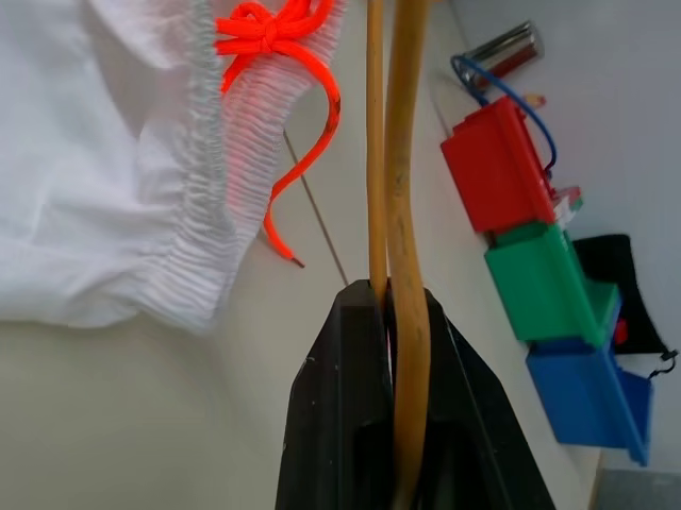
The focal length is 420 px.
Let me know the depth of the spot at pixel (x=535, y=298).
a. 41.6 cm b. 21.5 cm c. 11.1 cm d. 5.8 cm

a. 41.6 cm

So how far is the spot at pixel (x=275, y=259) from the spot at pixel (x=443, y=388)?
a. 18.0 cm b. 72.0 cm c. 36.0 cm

a. 18.0 cm

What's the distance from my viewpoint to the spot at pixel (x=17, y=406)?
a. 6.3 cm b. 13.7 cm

b. 13.7 cm

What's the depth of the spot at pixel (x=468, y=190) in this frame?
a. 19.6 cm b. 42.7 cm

b. 42.7 cm

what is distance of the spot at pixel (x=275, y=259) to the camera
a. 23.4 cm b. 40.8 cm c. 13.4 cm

a. 23.4 cm

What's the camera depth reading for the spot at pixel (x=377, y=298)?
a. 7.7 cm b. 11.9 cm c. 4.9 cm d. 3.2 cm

a. 7.7 cm

